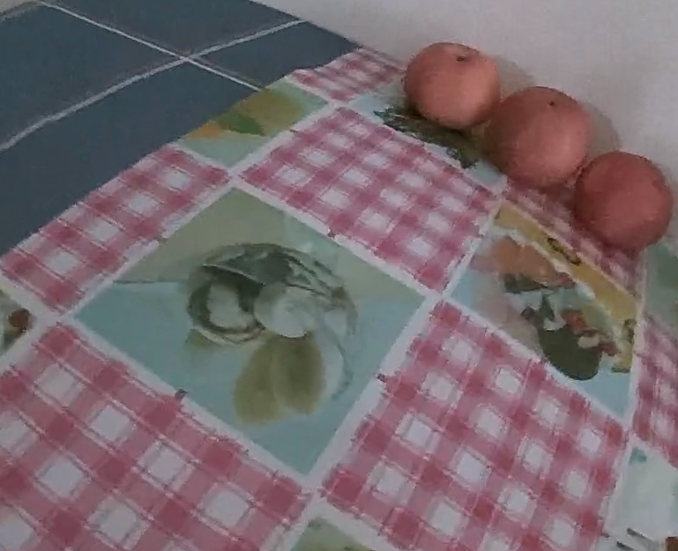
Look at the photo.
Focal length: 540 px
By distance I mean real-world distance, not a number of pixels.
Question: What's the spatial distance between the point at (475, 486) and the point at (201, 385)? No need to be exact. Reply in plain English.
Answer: 12 cm or so.

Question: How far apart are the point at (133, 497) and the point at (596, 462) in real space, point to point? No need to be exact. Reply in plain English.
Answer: Somewhere around 21 cm.

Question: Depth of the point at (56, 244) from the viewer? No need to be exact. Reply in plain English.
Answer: Close to 22 cm.

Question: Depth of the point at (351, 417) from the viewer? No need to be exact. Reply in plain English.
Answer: Roughly 21 cm from the viewpoint.

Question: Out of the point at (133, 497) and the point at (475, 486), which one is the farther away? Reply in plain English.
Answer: The point at (475, 486) is more distant.

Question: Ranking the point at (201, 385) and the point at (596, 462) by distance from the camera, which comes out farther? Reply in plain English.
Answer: The point at (596, 462) is deeper.

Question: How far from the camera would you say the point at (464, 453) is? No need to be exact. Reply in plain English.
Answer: About 21 cm from the camera.

